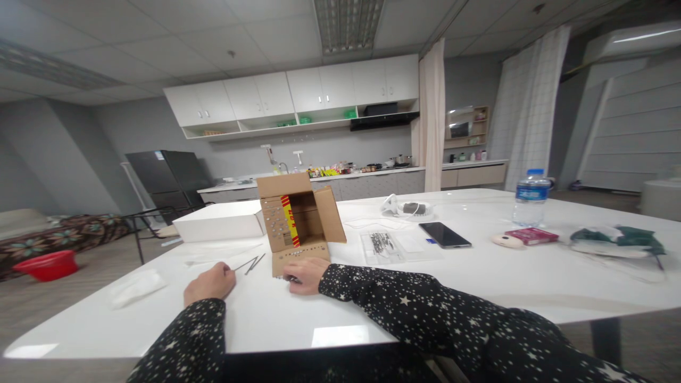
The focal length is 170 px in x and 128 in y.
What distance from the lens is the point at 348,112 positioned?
7.562 feet

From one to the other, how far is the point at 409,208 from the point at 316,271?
0.474m

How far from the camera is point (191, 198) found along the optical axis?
8.643 ft

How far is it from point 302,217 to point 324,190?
10.51 inches

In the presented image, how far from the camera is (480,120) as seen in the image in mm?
2612

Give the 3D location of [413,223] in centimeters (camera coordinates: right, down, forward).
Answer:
(27.4, 14.6, 62.3)

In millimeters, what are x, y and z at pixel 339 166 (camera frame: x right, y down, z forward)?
(-2, -565, 2529)

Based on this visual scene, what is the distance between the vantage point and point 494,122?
2.628m

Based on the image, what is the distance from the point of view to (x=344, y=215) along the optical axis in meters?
0.812

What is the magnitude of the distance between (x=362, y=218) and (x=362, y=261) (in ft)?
1.082

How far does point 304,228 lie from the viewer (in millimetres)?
656

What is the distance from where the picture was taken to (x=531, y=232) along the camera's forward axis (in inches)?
17.84

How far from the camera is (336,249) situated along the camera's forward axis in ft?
1.694

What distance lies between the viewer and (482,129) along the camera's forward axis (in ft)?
8.910

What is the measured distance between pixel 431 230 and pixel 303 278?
1.438 feet

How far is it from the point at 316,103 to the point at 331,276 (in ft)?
8.360

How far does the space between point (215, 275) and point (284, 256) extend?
6.07 inches

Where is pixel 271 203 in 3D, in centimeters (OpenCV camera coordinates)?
(-19.6, 3.7, 47.5)
